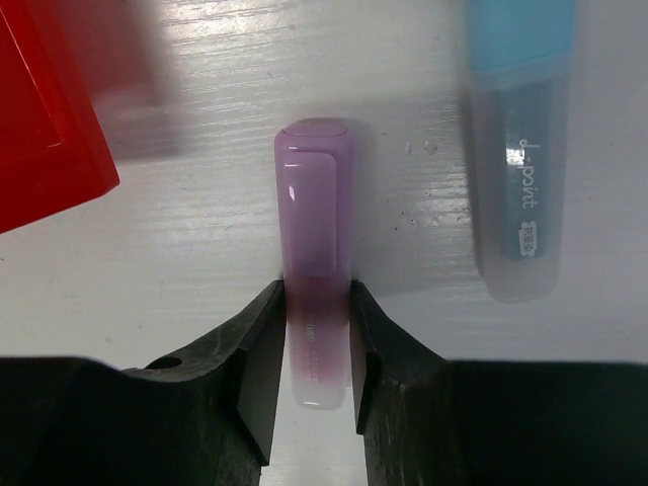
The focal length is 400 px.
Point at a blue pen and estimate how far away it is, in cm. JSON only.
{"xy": [520, 39], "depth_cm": 9.0}
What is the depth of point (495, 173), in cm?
11.5
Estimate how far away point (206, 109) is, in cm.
11.7
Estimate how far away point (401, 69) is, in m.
0.108
